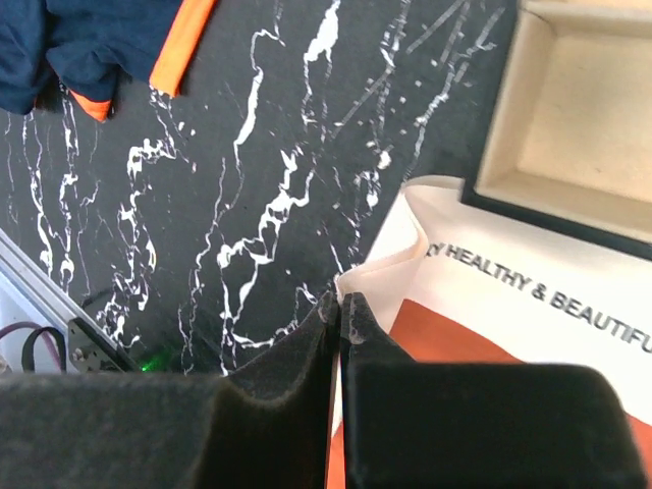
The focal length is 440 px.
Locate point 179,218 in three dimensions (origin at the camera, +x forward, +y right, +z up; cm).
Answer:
(33.6, -10.7, 1.9)

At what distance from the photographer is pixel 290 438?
2.47 inches

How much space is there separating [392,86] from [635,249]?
12.9cm

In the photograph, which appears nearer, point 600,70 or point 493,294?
point 600,70

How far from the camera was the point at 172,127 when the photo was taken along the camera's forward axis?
0.310 m

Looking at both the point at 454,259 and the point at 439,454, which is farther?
the point at 454,259

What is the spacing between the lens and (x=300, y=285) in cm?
28.3

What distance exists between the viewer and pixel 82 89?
32.8 cm

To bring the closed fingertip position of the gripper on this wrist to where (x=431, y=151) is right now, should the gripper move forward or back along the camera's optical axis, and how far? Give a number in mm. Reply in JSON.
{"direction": "forward", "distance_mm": 57}

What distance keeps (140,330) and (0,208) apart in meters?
0.250

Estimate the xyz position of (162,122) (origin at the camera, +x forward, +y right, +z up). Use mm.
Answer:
(315, -112, 84)

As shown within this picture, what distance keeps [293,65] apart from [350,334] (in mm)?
181

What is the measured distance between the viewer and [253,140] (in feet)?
0.888

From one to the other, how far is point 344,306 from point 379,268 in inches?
2.01

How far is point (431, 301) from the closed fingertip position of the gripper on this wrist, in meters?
0.090

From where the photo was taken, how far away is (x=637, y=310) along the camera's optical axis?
17.1 centimetres

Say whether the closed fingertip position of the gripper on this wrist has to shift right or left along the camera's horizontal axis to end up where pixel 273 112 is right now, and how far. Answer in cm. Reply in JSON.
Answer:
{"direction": "left", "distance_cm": 3.4}

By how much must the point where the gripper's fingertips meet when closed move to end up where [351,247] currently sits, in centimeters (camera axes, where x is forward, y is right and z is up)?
(10.1, 1.0, 1.8)

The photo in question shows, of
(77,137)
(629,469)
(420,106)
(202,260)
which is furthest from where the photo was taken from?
(77,137)

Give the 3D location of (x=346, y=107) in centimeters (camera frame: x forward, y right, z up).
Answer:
(22.7, 1.1, 7.0)

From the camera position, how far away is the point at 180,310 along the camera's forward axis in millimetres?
371

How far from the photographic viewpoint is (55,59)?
1.083 feet

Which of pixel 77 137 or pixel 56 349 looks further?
pixel 56 349

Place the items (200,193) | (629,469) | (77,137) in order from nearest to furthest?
(629,469), (200,193), (77,137)

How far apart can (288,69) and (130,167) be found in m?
0.175

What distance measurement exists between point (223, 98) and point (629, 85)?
214mm

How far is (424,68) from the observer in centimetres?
19.7
